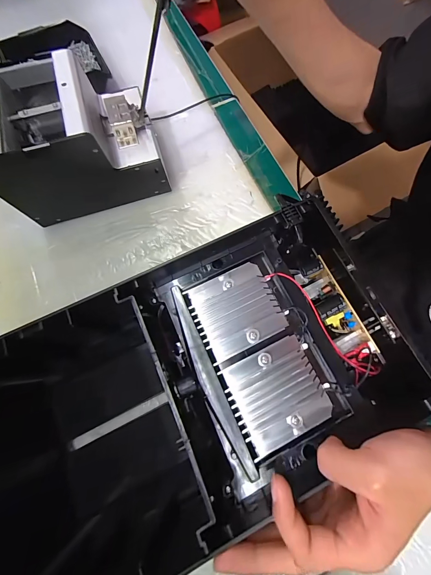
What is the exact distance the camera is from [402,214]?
16.00 inches

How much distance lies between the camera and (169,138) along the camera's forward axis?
0.434 meters

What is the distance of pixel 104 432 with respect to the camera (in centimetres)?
35.2

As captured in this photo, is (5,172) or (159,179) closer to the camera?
(5,172)

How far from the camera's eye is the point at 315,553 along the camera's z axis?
7.43 inches

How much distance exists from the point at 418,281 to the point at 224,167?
30.3 cm

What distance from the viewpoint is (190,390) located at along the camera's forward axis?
250 millimetres

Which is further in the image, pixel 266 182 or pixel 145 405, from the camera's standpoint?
pixel 266 182

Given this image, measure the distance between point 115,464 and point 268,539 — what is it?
188 millimetres

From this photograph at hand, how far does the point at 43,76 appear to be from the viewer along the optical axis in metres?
0.322

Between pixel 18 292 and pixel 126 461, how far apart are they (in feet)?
0.783

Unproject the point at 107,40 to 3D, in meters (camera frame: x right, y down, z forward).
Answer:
(-0.198, -0.462, 0.496)

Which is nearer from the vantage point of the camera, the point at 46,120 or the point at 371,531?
the point at 371,531

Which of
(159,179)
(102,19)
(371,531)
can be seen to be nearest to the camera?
(371,531)

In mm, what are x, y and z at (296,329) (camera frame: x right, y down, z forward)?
(76, 33, 273)

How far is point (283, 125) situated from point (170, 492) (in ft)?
3.738

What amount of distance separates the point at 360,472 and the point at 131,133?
390 mm

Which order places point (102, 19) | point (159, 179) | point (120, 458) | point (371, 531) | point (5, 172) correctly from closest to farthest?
1. point (371, 531)
2. point (5, 172)
3. point (120, 458)
4. point (159, 179)
5. point (102, 19)

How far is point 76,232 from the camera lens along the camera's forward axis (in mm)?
411

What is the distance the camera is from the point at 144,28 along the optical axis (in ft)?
1.628

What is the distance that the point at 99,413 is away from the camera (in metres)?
0.363

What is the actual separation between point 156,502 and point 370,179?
0.794m

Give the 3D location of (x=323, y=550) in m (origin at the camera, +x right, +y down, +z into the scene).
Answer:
(0.064, 0.145, 0.189)
